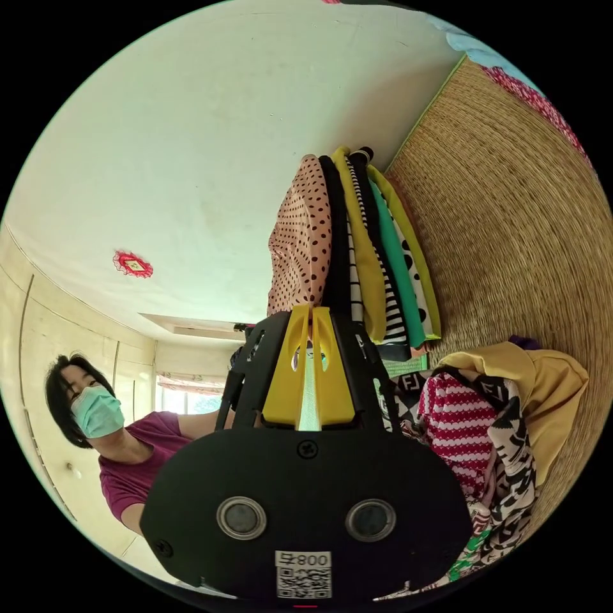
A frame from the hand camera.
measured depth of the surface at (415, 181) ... 20.4 cm
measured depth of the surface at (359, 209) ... 17.8 cm
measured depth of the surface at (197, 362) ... 310.1 cm
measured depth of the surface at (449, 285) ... 17.2 cm
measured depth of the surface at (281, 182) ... 35.0 cm
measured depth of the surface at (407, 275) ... 17.0 cm
